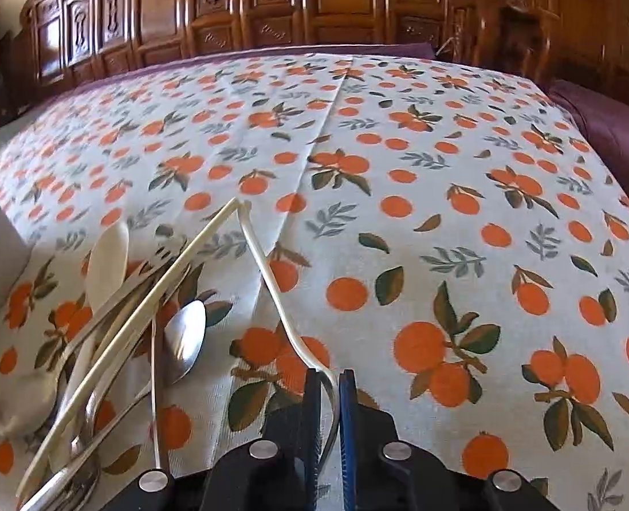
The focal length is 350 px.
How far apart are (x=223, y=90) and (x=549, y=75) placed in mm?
572

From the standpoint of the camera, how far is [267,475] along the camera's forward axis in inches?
2.78

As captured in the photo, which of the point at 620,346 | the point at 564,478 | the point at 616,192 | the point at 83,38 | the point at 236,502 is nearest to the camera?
the point at 236,502

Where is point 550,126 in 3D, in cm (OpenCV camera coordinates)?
(27.0, -15.9, 32.6)

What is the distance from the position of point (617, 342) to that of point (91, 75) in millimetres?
1828

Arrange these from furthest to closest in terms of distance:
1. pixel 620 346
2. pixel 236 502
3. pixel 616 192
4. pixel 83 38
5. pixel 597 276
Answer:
pixel 83 38
pixel 616 192
pixel 597 276
pixel 620 346
pixel 236 502

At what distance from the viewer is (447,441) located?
4.80 inches

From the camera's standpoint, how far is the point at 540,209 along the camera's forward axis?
0.22 m

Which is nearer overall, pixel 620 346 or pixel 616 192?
pixel 620 346

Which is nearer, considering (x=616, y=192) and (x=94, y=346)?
(x=94, y=346)

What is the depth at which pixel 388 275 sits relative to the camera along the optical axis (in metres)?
0.18

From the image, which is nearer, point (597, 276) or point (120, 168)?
point (597, 276)

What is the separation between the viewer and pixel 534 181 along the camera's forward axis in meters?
0.24

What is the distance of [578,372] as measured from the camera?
133mm

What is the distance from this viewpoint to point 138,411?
0.14 m

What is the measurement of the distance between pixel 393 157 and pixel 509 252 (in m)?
0.12

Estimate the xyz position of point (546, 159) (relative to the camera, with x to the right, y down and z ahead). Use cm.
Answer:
(21.3, -9.6, 27.0)

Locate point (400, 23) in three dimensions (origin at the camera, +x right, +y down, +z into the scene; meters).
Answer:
(0.263, -0.761, 0.942)

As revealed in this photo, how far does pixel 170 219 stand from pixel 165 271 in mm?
54

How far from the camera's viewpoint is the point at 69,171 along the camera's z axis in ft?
1.07

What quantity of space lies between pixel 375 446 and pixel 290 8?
1.27 m

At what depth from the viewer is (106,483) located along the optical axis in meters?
0.11

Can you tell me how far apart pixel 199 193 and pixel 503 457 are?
0.25 meters
